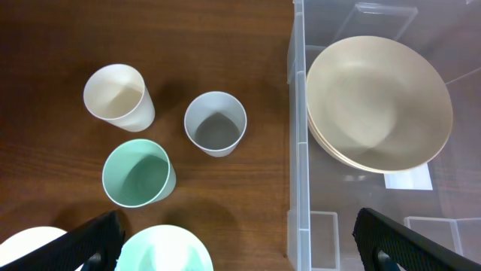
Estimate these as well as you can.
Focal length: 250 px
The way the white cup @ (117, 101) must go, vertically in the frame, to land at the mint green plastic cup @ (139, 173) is down.
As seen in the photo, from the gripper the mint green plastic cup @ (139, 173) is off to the left.
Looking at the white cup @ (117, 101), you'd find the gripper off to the right in this shot.
